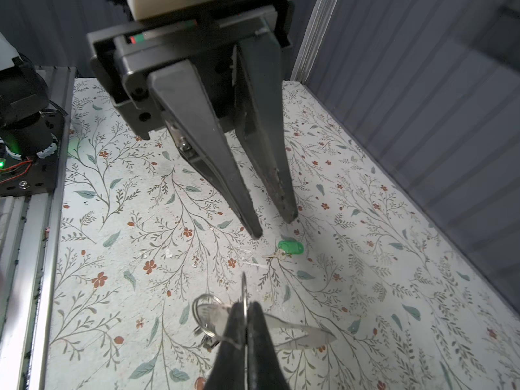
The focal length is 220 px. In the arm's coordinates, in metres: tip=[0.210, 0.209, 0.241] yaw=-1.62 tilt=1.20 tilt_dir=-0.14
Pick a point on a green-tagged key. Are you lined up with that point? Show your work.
Green-tagged key: pixel (288, 249)
Spot straight below the gripper: (203, 367)
Error right in the image ≈ 0.127 m
Error up in the image ≈ 0.154 m
Image right, in the arm's axes = (cos(yaw), sin(yaw)) = (cos(-1.62), sin(-1.62)) = (-0.049, -0.999)
Image up, in the arm's axes = (-sin(yaw), cos(yaw)) = (0.999, -0.049)
Move = error right · image right + error up · image up = 0.127 · (-0.049, -0.999) + 0.154 · (0.999, -0.049) = (0.148, -0.134) m
Goal = tip + move = (0.210, 0.209) + (0.148, -0.134) = (0.358, 0.075) m
Distance to move = √(0.148² + (-0.134)²) = 0.200 m
Lined up (within 0.02 m)? 0.200 ≥ 0.02, so no
